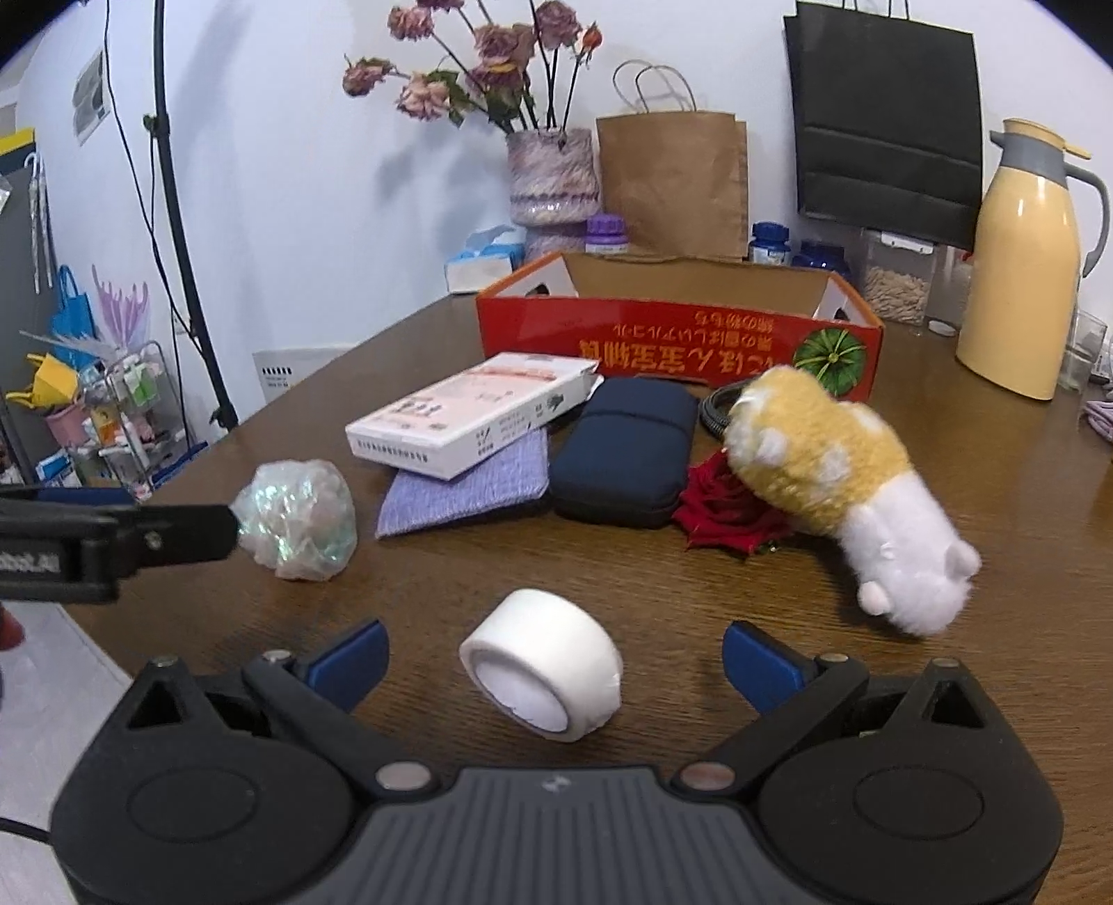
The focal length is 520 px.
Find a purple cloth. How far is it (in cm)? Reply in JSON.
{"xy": [462, 487], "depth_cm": 27.2}
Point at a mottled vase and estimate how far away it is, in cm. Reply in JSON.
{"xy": [552, 185], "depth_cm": 61.6}
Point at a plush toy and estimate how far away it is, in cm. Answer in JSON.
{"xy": [835, 479], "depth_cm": 18.6}
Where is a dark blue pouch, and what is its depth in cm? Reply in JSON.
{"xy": [622, 453], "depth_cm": 27.1}
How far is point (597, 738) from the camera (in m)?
0.17
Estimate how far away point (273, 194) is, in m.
0.88
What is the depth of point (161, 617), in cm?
22.6
